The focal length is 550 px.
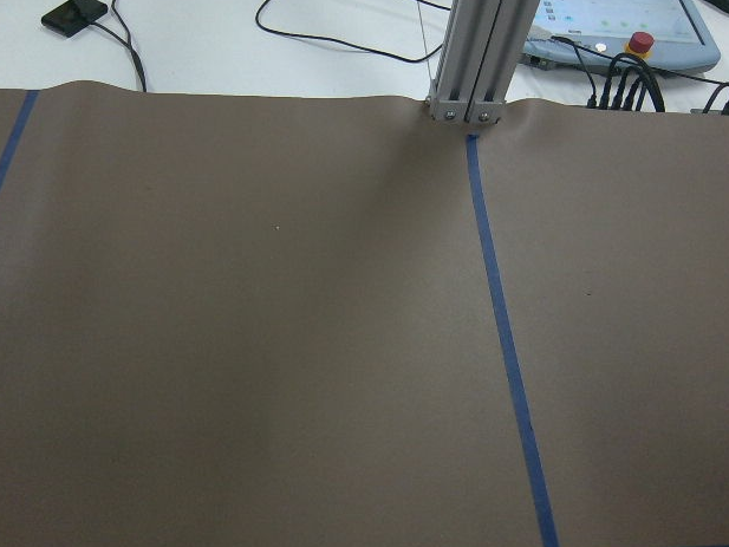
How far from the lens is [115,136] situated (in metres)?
0.479

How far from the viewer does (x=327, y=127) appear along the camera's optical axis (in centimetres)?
50.5

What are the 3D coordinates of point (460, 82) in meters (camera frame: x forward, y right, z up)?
(0.480, 0.083, 0.167)

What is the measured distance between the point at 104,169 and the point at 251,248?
14.8 cm

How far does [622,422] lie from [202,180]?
0.371m

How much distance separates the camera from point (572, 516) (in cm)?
34.0

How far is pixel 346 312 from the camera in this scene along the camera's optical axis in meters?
0.405

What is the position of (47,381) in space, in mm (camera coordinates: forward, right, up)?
(360, -209, -71)

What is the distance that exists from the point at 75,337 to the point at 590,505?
0.359 meters

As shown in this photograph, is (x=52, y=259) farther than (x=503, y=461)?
Yes

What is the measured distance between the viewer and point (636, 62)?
61.1 centimetres

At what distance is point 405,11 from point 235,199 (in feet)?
1.628

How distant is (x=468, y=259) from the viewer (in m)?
0.439

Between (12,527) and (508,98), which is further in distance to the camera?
(508,98)

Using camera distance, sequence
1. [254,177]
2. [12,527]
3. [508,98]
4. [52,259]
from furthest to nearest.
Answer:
[508,98] > [254,177] > [52,259] > [12,527]

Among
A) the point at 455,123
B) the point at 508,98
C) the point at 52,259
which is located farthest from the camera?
the point at 508,98

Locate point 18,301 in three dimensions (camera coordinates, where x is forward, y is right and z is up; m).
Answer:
(0.388, -0.246, -0.020)

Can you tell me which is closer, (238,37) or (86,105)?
(86,105)

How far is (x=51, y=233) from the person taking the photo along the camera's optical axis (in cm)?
42.1

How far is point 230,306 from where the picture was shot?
15.74 inches

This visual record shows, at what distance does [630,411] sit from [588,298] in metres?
0.091

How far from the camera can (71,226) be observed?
16.77 inches

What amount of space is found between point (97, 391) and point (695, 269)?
0.465 m
